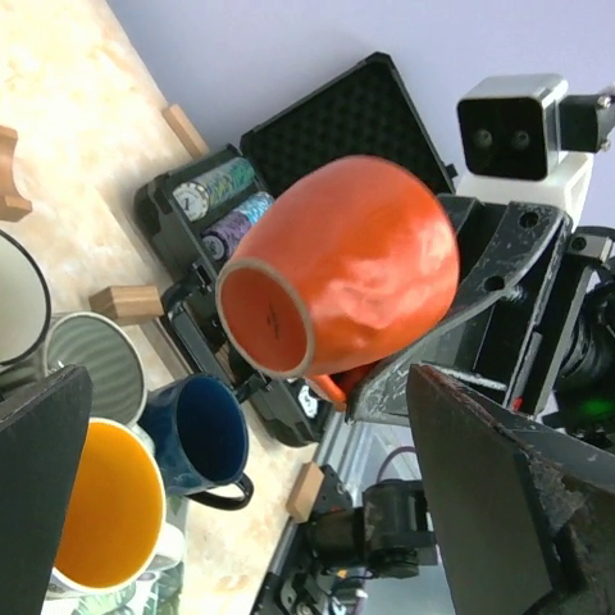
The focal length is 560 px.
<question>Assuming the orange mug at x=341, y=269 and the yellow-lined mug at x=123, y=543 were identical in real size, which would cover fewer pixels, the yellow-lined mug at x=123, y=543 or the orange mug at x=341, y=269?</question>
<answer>the yellow-lined mug</answer>
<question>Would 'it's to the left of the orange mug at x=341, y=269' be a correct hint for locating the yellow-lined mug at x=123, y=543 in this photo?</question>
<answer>yes</answer>
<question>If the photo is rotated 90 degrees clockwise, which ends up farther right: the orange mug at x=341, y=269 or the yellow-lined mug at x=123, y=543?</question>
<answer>the orange mug</answer>
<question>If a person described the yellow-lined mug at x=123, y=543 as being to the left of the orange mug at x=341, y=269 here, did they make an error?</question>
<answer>no</answer>
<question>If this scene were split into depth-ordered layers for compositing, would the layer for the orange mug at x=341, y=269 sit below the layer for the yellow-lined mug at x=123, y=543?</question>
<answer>no</answer>
